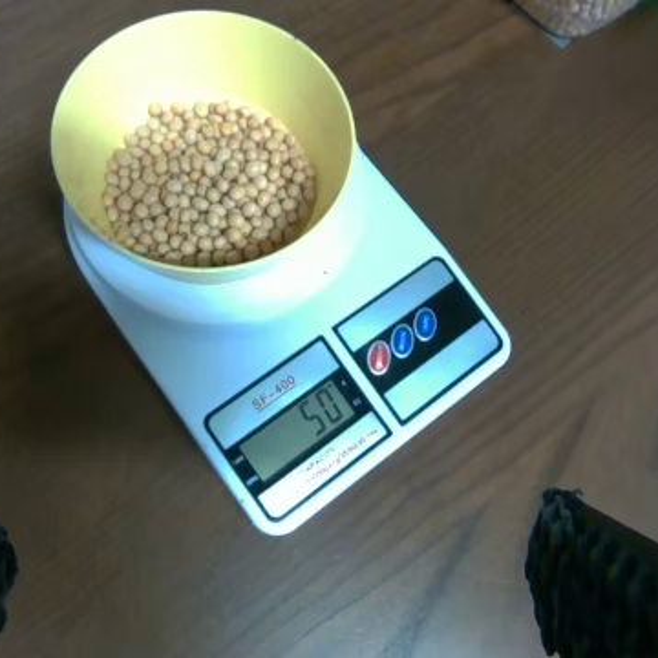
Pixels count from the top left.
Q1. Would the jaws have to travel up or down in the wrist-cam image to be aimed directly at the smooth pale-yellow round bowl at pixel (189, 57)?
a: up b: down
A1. a: up

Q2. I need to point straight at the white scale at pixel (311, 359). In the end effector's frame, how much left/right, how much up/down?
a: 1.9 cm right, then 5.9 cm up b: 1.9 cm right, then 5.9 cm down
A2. b: 1.9 cm right, then 5.9 cm down

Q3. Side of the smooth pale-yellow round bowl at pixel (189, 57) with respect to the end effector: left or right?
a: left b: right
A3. a: left

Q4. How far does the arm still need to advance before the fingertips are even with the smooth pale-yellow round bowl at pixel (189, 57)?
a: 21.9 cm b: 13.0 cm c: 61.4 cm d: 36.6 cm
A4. a: 21.9 cm

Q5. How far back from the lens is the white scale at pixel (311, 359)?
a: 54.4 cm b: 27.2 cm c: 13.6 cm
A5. b: 27.2 cm

